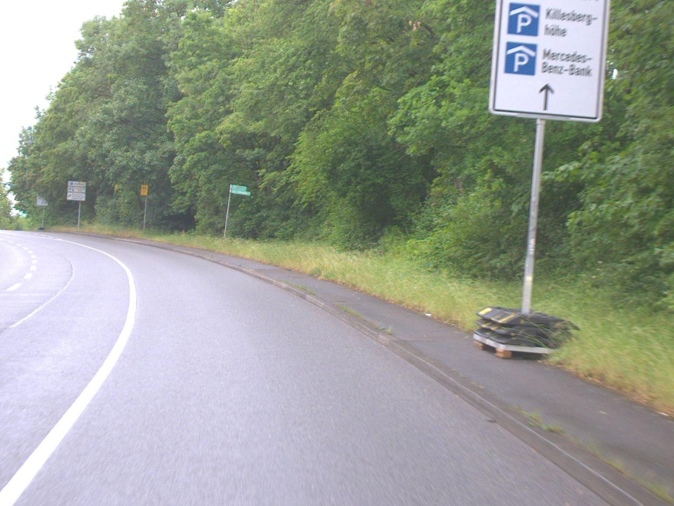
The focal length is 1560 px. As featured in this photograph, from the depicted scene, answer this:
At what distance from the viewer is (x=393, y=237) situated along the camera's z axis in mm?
49054

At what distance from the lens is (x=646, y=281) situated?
24.0 m

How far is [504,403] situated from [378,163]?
3419 centimetres

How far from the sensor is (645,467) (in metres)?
9.37

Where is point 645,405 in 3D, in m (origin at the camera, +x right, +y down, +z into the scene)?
(2.51, 1.23, 12.74)

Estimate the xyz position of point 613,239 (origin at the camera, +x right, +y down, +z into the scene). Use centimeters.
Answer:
(445, -21, 2515)

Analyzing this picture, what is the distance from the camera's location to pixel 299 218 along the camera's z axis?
69042 mm

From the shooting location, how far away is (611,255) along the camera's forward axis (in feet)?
86.7

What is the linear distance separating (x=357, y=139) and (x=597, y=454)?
37.5 meters

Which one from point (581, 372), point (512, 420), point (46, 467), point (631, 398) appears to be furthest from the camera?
point (581, 372)

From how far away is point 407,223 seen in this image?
48.9 metres

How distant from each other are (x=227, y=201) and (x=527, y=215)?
46811 mm

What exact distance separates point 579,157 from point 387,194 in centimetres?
2283

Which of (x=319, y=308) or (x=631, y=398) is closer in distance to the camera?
(x=631, y=398)

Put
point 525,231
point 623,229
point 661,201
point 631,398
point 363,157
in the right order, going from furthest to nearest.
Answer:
point 363,157 > point 525,231 > point 623,229 > point 661,201 > point 631,398

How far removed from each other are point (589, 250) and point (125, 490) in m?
20.7

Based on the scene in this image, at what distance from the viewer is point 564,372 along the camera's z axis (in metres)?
15.4

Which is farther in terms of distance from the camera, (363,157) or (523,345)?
(363,157)

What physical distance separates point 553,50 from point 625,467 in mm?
8998

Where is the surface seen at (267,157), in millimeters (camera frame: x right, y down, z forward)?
(-3219, -4412, 72128)

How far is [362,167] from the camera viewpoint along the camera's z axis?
46.0 metres

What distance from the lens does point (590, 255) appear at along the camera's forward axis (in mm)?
26457

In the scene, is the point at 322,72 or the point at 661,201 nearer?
the point at 661,201
